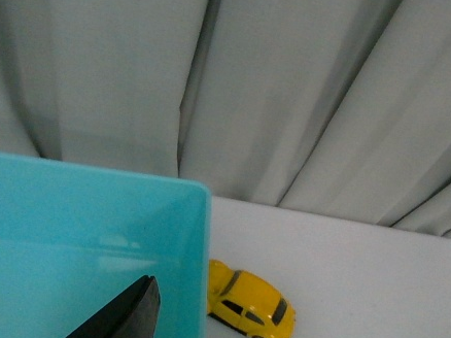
Between the toy at pixel column 243, row 300 and the turquoise plastic bin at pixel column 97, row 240, my fingertips are closest to the toy.
